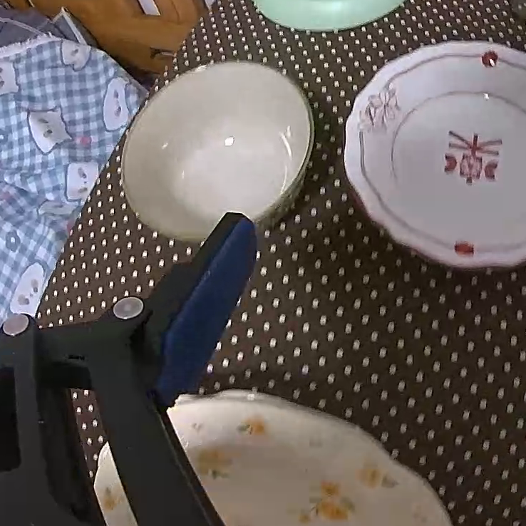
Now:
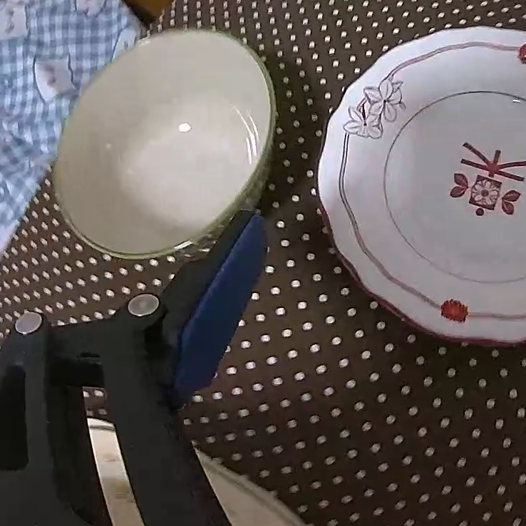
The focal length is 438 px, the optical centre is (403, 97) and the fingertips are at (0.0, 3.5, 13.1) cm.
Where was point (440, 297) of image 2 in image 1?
[452, 241]
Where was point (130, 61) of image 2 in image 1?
[174, 92]
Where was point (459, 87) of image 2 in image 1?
[439, 90]
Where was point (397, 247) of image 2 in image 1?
[412, 210]
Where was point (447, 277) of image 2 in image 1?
[455, 226]
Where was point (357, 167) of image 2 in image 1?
[372, 156]
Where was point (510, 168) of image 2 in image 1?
[487, 146]
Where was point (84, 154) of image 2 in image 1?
[145, 169]
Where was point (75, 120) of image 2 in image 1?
[133, 143]
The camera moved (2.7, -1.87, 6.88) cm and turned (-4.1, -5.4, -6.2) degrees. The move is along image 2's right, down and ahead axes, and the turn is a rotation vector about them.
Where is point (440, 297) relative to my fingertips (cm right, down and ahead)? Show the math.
Match in image 1: (452, 241)
Lens distortion: too large to triangulate
Depth ≈ 17.9 cm
Right of the camera ≈ 1.6 cm
Down from the camera ≈ 8.8 cm
Offset = (right, down, depth) - fingertips = (1.6, 8.8, 17.9) - (0.0, 3.5, 13.1) = (1.6, 5.3, 4.8) cm
Between the fingers? no
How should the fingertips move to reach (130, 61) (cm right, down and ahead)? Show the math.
Match in image 1: (174, 92)
Lens distortion: too large to triangulate
Depth ≈ 20.9 cm
Right of the camera ≈ -15.2 cm
Down from the camera ≈ -2.0 cm
Offset = (right, down, depth) - fingertips = (-15.2, -2.0, 20.9) - (0.0, 3.5, 13.1) = (-15.2, -5.5, 7.8) cm
Between the fingers? no
